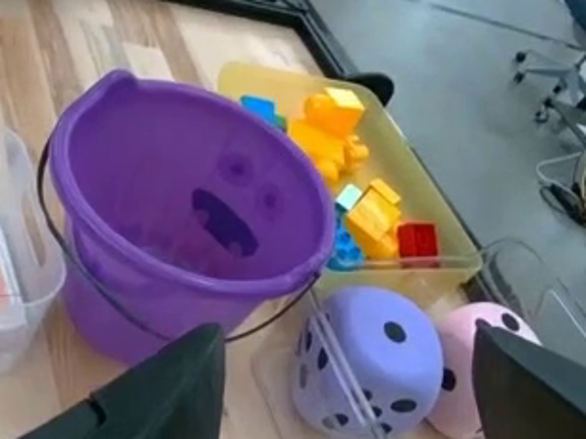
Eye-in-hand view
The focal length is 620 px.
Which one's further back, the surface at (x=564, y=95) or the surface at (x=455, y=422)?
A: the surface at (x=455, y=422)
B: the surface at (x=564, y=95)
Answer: B: the surface at (x=564, y=95)
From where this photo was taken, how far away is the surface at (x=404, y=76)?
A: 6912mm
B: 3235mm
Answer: B: 3235mm
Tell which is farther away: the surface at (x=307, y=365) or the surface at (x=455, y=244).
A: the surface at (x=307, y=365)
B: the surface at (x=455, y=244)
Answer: B: the surface at (x=455, y=244)
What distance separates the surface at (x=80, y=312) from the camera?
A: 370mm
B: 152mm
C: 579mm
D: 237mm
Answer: A: 370mm
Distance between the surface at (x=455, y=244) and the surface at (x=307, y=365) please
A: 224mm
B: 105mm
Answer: A: 224mm
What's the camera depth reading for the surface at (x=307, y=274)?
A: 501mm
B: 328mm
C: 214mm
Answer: B: 328mm
